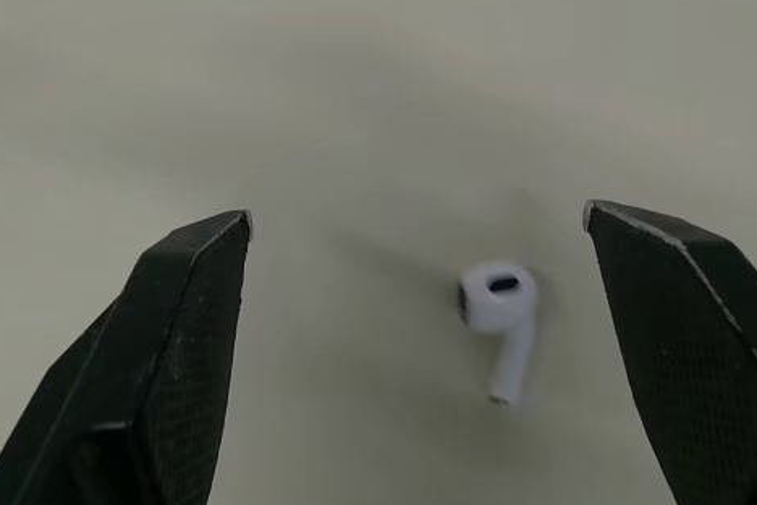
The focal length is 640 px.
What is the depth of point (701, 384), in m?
0.068
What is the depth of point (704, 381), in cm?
6.8
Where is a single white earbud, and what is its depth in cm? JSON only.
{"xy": [502, 316], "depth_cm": 12.6}
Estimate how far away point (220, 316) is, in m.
0.082
